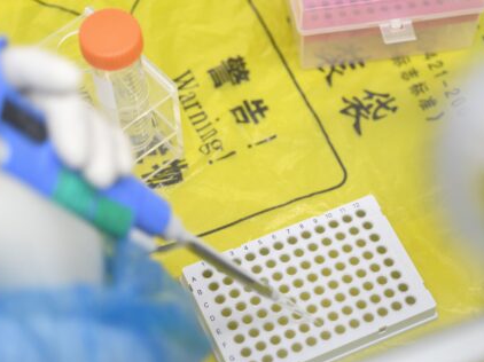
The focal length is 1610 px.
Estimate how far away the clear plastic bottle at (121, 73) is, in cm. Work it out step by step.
Edge pixels: (115, 8), (136, 157)
Physical size ≈ 8.7 cm
Size in pixels = √((136 - 115)² + (157 - 8)²) = 150 px
Distance from the camera = focal length · physical size / size in pixels = 1610 · 8.7 / 150 = 93.4 cm
